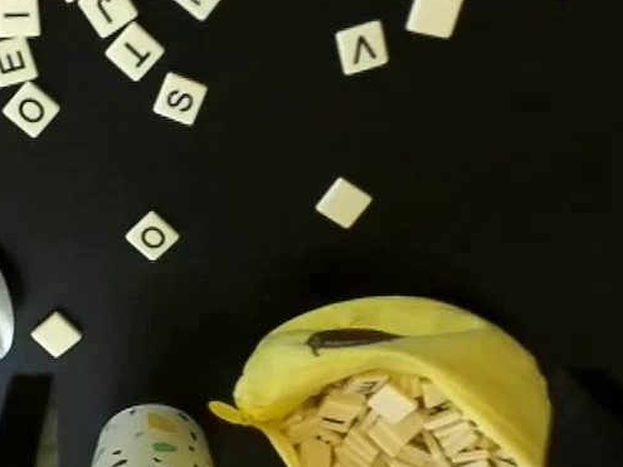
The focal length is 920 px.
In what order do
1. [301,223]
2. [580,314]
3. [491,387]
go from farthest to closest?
[580,314]
[301,223]
[491,387]

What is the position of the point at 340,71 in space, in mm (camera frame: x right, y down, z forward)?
(11, -71, 419)

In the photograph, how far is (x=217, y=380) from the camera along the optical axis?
1.573 feet

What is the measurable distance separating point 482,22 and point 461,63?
0.061 feet

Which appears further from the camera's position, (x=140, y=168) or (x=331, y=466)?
(x=331, y=466)

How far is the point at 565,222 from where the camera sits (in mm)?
466

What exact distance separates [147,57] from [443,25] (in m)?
0.13

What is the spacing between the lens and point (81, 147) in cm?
41.5

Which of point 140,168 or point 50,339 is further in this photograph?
point 50,339

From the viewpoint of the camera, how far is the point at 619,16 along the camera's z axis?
0.43 m

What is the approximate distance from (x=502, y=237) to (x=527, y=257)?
0.68 inches

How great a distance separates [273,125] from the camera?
424 mm

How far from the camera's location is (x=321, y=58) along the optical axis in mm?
415

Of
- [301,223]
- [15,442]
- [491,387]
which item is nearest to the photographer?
[15,442]

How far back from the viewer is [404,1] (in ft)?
1.35

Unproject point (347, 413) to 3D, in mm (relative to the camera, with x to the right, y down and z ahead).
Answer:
(17, 86, 445)

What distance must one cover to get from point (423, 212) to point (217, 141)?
10.4 centimetres

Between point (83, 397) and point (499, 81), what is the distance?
0.25 metres

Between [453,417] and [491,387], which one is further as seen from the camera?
[453,417]

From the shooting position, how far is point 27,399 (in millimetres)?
139

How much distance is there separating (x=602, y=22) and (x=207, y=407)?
0.26m

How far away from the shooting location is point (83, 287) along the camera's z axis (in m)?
0.45

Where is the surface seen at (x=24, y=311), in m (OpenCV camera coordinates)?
(-0.144, 0.039, 0.447)
